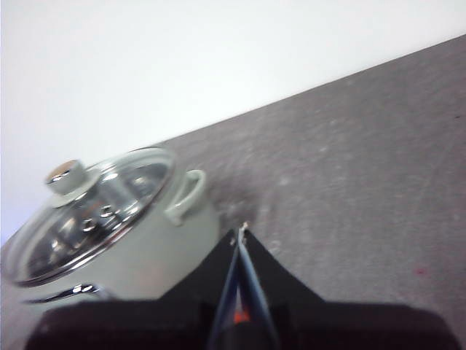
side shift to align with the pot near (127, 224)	Left: 0.111 m
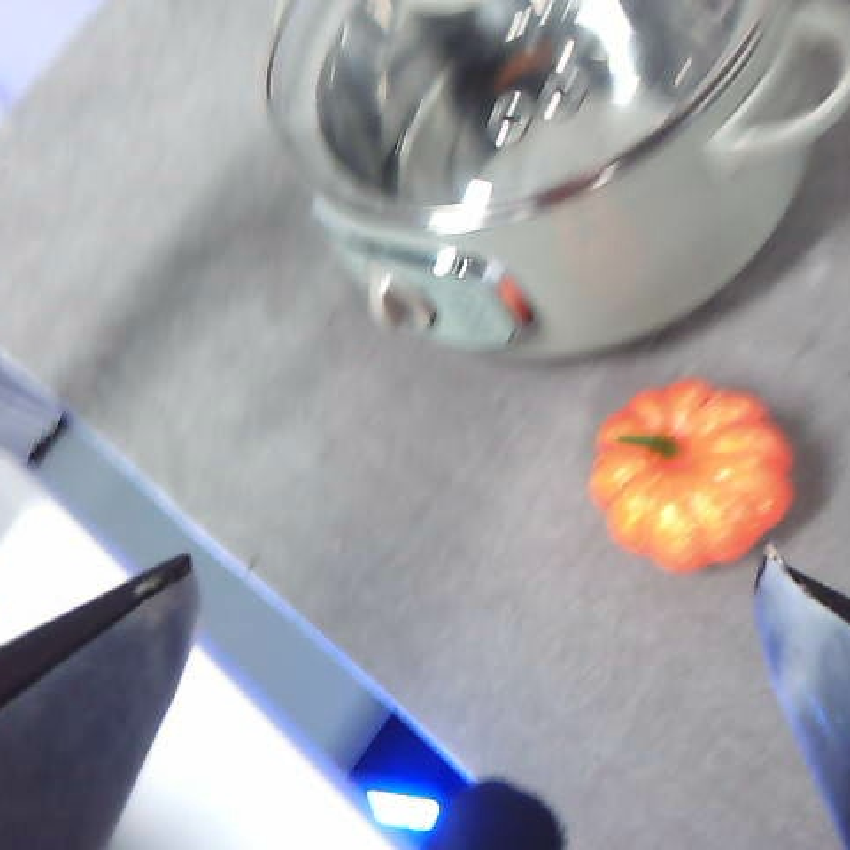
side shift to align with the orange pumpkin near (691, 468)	Right: 0.088 m
